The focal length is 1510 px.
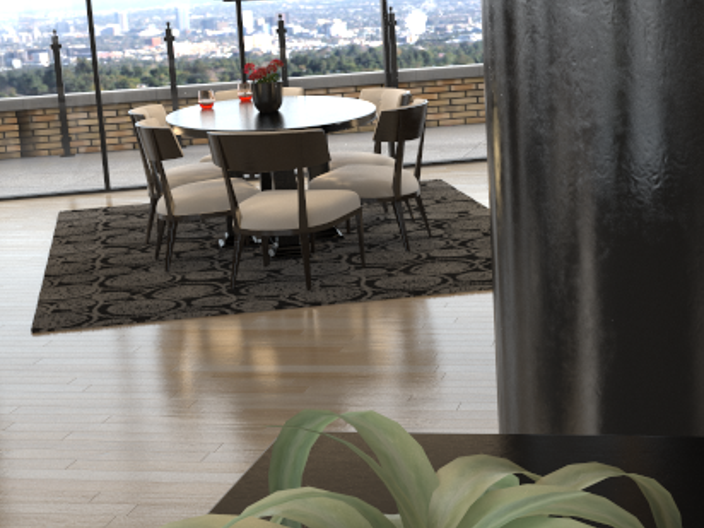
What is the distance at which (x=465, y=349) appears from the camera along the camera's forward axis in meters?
6.18

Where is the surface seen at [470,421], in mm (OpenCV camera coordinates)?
(411, 545, 5205)

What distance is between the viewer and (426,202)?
9918 millimetres

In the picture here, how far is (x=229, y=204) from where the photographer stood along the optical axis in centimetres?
753

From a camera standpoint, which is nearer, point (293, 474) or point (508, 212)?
point (293, 474)

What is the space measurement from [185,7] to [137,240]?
9.16ft

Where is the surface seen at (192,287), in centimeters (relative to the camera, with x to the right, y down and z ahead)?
(-81, 12, 768)

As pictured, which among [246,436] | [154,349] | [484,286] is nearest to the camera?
[246,436]

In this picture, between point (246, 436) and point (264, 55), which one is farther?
point (264, 55)

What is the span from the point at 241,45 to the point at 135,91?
87 centimetres

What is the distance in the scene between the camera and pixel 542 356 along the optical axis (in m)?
2.55

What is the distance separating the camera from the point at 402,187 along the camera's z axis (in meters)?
8.27

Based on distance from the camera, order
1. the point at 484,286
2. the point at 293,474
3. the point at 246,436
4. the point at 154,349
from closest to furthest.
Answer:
the point at 293,474 → the point at 246,436 → the point at 154,349 → the point at 484,286

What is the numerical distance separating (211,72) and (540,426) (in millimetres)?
9150

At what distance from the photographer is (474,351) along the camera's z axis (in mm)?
6142

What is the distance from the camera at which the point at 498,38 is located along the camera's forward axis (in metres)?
2.52

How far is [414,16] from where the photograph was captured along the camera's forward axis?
11.6m

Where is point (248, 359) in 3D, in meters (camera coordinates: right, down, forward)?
(-0.43, 0.40, 6.23)

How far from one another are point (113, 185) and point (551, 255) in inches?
366

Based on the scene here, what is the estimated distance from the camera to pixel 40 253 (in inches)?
356

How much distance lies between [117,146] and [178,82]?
668 millimetres

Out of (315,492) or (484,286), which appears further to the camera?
(484,286)

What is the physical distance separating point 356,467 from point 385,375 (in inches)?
172
